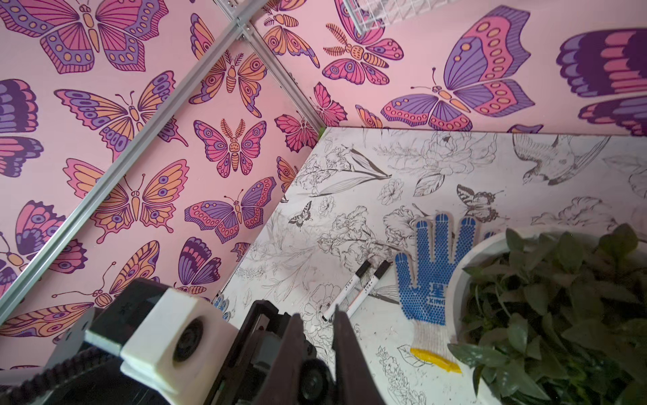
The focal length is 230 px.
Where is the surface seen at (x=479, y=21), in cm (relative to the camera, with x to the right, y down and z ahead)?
(23.3, -23.6, 32.7)

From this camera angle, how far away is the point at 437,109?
1.612 feet

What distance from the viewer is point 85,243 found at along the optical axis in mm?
549

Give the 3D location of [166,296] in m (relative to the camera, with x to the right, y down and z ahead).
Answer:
(-0.072, 0.044, 0.109)

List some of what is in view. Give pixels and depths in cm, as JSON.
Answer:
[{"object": "blue dotted glove", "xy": [427, 280], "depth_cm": 37.1}]

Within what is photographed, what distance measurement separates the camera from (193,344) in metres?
0.116

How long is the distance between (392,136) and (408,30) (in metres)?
0.234

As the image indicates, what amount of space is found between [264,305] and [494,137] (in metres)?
0.487

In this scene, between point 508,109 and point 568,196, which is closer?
point 568,196

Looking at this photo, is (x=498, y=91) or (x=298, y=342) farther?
(x=498, y=91)

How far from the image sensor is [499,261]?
0.706 feet

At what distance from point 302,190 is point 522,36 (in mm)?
548

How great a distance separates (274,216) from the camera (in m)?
0.728

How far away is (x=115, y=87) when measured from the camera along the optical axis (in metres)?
0.521

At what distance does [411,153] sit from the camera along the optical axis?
1.730ft

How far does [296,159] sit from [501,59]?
61.6 centimetres

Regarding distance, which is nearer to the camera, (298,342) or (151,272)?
(298,342)

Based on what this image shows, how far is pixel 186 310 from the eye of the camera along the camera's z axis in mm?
107
